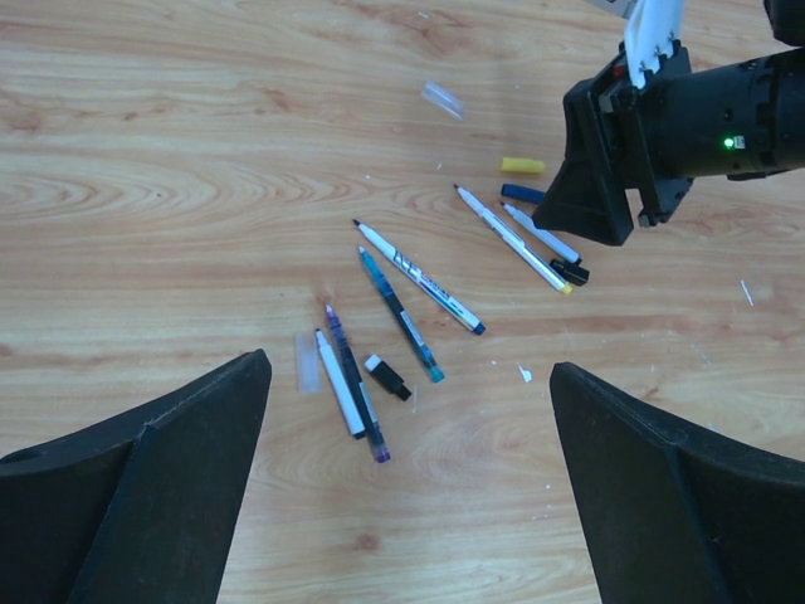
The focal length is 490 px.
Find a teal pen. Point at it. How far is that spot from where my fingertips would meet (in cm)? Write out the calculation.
Where the fingertips would meet: at (407, 367), depth: about 14.9 cm
Teal pen: at (372, 269), depth: about 38.0 cm
Ahead = object depth - fingertip depth = 38.0 - 14.9 = 23.1 cm
Right of the fingertips: about -2.8 cm
Down from the fingertips: about -4.7 cm
Straight-line distance = sqrt(ahead^2 + right^2 + down^2) = sqrt(23.1^2 + (-2.8)^2 + (-4.7)^2) = 23.7 cm
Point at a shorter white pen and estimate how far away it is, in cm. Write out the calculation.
Pixel: (328, 357)
Opposite edges: (318, 330), (360, 437)
Size in the image = sqrt((360 - 318)^2 + (437 - 330)^2) = 115 px
True size: about 8.2 cm
Distance = focal length * true size / size in the image = 490 * 8.2 / 115 = 34.9 cm
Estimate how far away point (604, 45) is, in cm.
50.9
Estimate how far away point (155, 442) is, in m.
0.086
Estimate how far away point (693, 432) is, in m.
0.089
